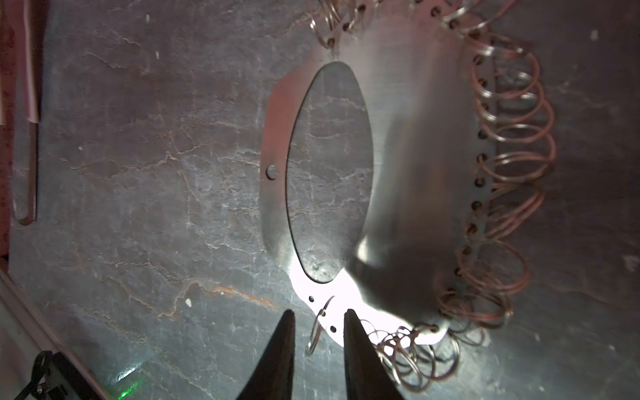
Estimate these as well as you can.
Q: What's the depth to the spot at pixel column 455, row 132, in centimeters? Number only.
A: 10.1
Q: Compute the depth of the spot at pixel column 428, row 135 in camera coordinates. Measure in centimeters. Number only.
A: 10.5
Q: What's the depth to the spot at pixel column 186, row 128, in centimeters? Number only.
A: 16.7
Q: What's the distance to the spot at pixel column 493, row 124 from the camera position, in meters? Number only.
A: 0.096
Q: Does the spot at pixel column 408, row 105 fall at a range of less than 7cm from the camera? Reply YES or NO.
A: NO
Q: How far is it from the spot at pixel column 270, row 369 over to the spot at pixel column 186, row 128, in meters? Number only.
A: 0.160
